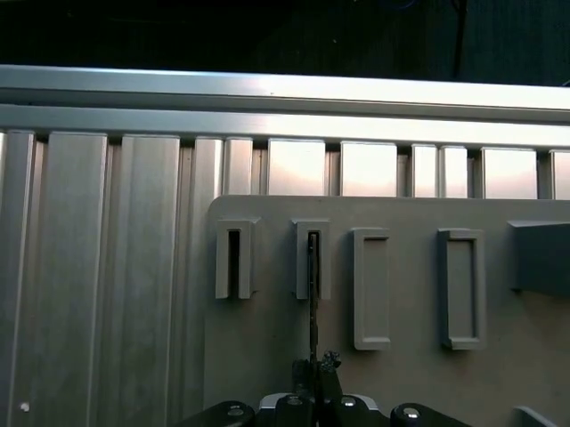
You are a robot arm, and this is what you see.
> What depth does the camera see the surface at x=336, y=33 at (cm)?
approx. 96 centimetres
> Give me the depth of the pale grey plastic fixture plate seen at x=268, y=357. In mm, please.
approx. 177 millimetres
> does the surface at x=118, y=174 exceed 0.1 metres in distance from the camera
yes
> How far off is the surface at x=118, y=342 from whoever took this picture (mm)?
approx. 181 millimetres
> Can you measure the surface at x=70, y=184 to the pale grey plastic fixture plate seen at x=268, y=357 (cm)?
approx. 14 centimetres
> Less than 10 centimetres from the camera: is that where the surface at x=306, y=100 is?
no
